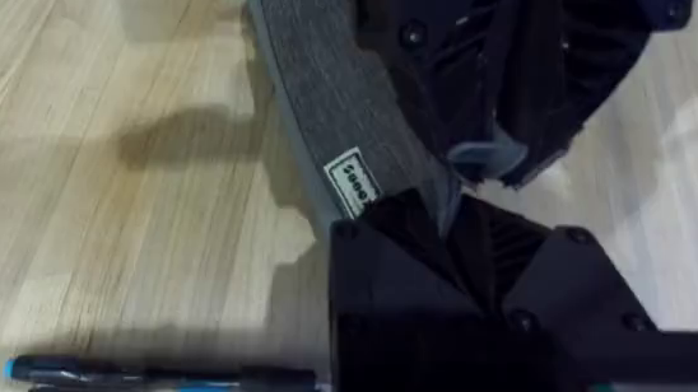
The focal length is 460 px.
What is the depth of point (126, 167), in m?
0.244
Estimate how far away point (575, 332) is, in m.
0.124
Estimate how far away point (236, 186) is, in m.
0.252
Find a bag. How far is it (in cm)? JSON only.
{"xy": [324, 99], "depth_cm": 22.4}
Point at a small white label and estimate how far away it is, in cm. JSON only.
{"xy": [353, 185], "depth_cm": 21.3}
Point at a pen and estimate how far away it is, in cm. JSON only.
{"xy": [158, 373], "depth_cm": 20.0}
